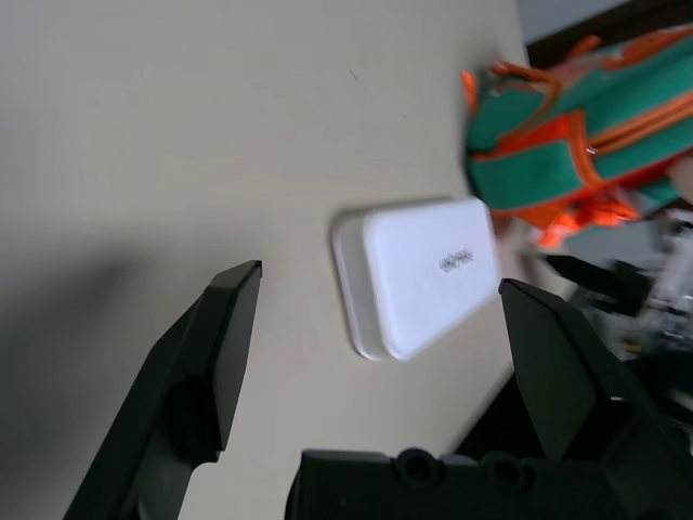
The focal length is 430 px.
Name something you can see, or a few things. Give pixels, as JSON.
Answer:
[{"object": "pencil case", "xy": [422, 276]}]

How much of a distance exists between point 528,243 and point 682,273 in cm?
15.9

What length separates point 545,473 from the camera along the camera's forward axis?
61 mm

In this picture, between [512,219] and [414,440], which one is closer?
[414,440]

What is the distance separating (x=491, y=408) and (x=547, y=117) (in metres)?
0.264

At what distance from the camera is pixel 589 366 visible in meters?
0.084

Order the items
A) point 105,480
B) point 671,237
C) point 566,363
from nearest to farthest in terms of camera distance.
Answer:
point 105,480, point 566,363, point 671,237

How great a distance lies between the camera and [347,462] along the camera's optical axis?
61 millimetres

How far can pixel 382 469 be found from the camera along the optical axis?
0.060m

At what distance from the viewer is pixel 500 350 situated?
428 millimetres

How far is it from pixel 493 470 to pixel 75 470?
139mm

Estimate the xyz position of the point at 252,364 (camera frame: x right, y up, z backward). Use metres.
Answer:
(-0.043, -0.047, -0.198)

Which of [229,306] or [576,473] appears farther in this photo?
[229,306]

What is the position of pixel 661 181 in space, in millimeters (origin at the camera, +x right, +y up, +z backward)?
(278, 72, -376)

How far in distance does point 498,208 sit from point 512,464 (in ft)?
1.244

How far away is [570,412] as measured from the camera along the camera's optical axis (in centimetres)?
8.8

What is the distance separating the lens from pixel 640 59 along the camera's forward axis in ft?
1.088

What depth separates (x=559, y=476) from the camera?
6.0 centimetres
